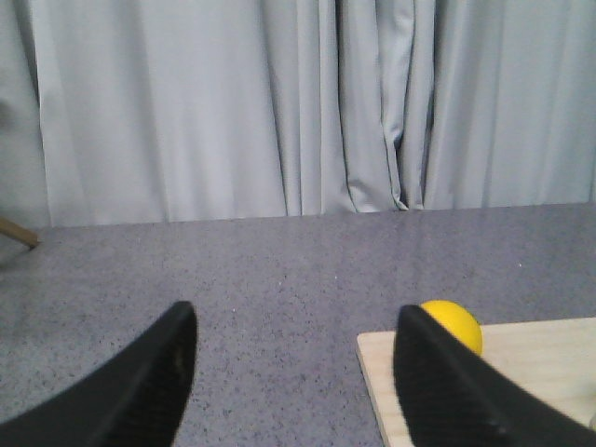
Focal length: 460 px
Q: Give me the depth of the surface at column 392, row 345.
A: The camera sees the surface at column 392, row 345 at a depth of 0.444 metres.
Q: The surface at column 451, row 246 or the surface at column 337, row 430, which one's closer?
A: Measured from the camera, the closer of the surface at column 337, row 430 and the surface at column 451, row 246 is the surface at column 337, row 430.
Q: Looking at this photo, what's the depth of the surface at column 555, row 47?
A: From the lens, the surface at column 555, row 47 is about 0.710 metres away.
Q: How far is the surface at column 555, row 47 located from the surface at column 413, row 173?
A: The distance separating the surface at column 555, row 47 and the surface at column 413, row 173 is roughly 0.283 metres.
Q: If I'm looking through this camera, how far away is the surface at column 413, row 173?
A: Along the camera's viewing axis, the surface at column 413, row 173 is 0.744 metres out.
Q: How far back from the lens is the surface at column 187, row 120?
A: The camera is separated from the surface at column 187, row 120 by 0.709 metres.
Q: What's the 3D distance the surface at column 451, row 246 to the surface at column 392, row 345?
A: The real-world distance between the surface at column 451, row 246 and the surface at column 392, row 345 is approximately 0.266 metres.
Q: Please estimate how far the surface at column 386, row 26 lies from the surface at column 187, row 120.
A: The segment joining the surface at column 386, row 26 and the surface at column 187, row 120 has a length of 0.326 metres.
